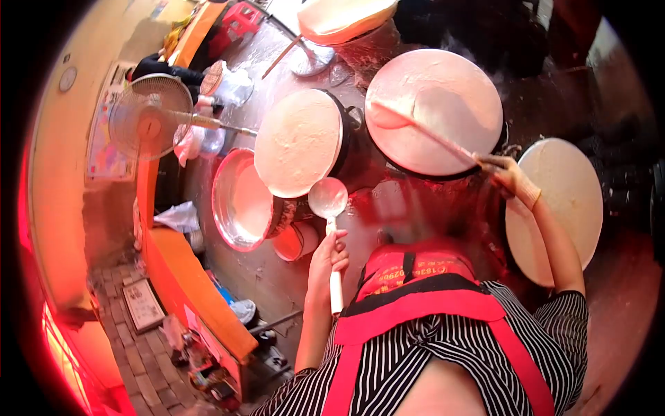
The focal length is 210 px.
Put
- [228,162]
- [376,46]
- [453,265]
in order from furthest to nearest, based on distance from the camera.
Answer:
[228,162] → [376,46] → [453,265]

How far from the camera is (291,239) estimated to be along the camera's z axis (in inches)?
54.64

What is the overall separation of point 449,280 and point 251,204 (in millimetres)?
1090

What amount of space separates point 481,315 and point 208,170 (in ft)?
9.408

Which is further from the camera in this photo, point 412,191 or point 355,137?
point 412,191

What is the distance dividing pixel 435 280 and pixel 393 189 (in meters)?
1.145

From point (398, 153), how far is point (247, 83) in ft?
7.271

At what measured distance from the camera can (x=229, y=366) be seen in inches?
41.20

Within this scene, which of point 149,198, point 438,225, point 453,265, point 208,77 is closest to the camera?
point 453,265

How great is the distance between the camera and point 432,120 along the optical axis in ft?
1.533

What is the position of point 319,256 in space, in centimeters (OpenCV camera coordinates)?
(-4.8, 7.9, 39.1)

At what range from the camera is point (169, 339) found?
4.141ft

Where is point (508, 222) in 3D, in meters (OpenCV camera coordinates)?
(0.387, 0.022, 0.399)

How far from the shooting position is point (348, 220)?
1.502m

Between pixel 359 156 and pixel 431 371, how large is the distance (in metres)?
0.680

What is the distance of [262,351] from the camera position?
1.855m

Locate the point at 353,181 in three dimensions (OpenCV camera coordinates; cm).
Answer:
(2.8, -12.2, 79.9)

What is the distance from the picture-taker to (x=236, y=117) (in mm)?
2012

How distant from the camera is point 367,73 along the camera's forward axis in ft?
2.661

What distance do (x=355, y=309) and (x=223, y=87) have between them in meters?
2.464

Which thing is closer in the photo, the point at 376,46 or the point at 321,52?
the point at 376,46

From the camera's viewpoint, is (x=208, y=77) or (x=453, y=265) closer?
(x=453, y=265)

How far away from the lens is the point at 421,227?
133.7 centimetres
